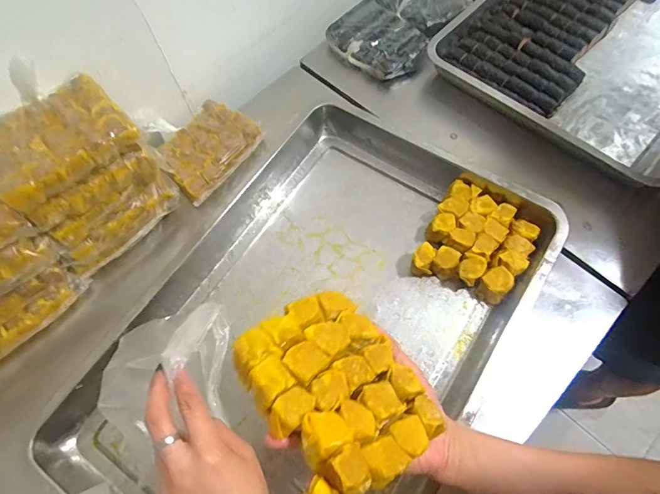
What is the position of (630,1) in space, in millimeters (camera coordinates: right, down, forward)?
(507, -414, 715)

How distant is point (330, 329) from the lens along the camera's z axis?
37.0 centimetres

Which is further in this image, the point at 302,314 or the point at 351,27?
the point at 351,27

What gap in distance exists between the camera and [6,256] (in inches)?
17.68

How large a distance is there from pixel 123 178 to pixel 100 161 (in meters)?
0.03

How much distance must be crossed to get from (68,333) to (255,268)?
28.4 centimetres

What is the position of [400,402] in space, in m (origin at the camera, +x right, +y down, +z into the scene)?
(0.057, 0.125, 0.342)

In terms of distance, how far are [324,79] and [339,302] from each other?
1.500 feet

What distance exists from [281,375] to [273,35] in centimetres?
59.5

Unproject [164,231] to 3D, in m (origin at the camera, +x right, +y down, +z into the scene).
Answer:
(-0.244, -0.024, 0.623)

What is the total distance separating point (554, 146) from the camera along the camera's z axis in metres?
0.61

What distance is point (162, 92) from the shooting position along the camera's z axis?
61.5 cm

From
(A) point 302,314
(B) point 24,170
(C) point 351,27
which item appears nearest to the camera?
(A) point 302,314

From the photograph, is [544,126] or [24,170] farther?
[544,126]

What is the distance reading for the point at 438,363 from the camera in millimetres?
509

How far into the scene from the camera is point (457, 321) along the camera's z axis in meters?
0.53

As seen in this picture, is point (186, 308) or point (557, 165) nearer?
point (186, 308)

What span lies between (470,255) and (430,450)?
0.821ft

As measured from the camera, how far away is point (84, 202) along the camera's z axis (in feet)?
1.61

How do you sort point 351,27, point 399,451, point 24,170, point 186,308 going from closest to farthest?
point 399,451
point 24,170
point 186,308
point 351,27

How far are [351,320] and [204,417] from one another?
0.471 ft

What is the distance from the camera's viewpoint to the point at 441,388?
0.50 meters

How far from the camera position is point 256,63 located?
70.2 cm
